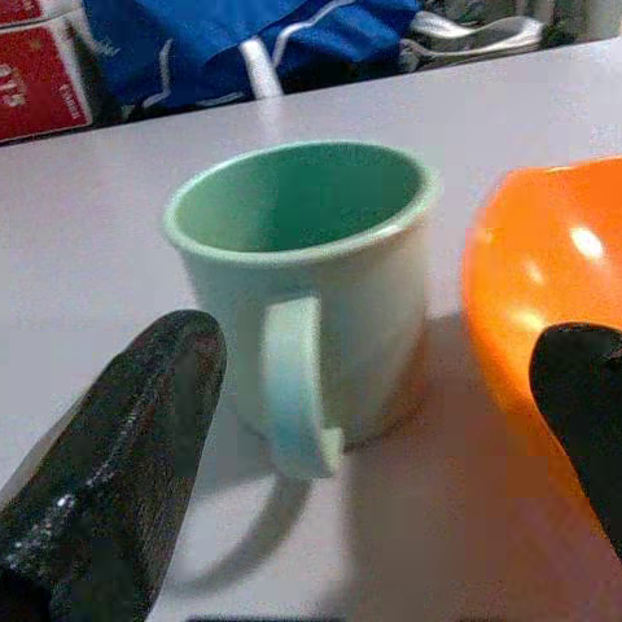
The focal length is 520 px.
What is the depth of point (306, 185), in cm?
20.0
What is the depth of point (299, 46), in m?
0.562
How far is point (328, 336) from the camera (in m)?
0.150
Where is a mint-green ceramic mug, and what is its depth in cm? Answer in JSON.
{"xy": [302, 293], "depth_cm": 14.1}
